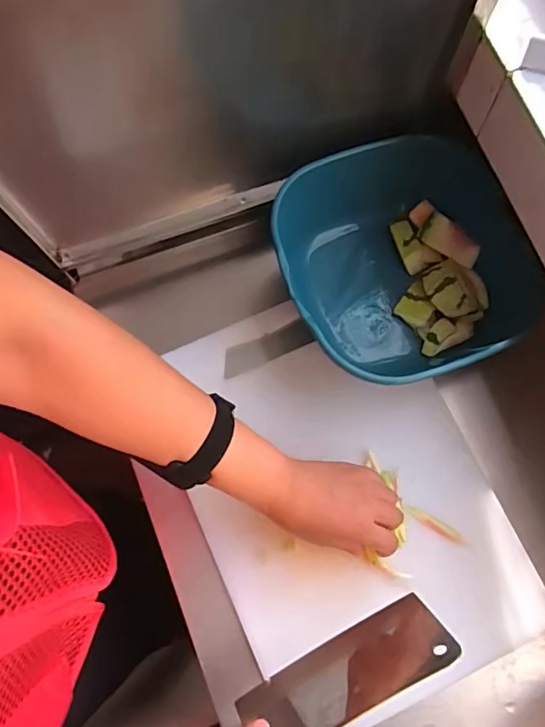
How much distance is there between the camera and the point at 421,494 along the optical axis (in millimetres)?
538

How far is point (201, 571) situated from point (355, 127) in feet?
1.684

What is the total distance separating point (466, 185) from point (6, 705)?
635mm

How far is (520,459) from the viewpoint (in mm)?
564

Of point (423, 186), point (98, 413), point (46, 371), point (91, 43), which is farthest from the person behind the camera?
point (423, 186)

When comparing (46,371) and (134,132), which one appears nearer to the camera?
(46,371)

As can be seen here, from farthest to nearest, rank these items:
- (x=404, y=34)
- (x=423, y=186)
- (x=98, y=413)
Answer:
(x=423, y=186), (x=404, y=34), (x=98, y=413)

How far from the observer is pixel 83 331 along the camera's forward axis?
1.060ft

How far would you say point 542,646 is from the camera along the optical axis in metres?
0.496

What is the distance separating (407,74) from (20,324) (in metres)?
0.435

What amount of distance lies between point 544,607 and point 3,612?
19.68 inches

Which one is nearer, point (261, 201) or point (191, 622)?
point (191, 622)

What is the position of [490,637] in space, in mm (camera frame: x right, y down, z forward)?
(222, 279, 496)

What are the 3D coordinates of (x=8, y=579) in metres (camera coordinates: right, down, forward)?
(-0.176, 0.144, 0.335)

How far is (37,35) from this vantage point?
51.0 centimetres

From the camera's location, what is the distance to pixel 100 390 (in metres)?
0.342

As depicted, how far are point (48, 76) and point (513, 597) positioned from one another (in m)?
0.727

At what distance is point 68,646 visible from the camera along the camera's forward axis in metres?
0.442

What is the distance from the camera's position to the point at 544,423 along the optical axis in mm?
547

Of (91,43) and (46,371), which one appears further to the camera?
(91,43)

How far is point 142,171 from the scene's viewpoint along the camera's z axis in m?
0.672

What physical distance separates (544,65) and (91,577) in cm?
57.7

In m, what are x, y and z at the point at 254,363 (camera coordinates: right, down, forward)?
(-0.020, 0.000, 0.570)
